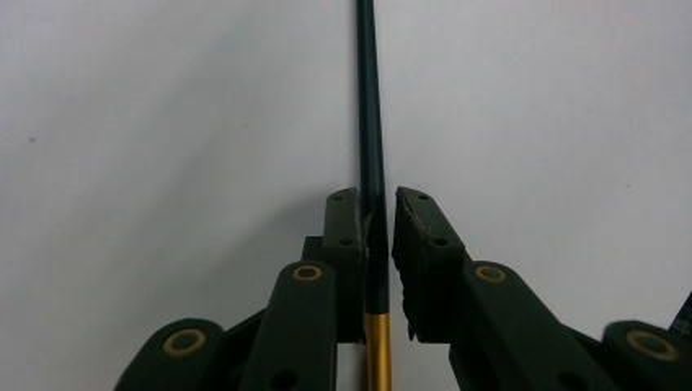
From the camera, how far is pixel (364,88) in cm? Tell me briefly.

Approximately 11.3 cm.

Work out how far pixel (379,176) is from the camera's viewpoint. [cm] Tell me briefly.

Maybe 10.4 cm.

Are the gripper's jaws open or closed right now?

The gripper is slightly open, with a gap between its jaws.

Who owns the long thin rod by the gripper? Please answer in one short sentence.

I can't tell from the photo who owns it.

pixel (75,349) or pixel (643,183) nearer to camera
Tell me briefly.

Pixel (75,349), I think.

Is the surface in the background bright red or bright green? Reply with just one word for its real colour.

Grey

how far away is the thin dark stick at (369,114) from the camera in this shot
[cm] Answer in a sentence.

It's roughly 11.2 cm from the lens.

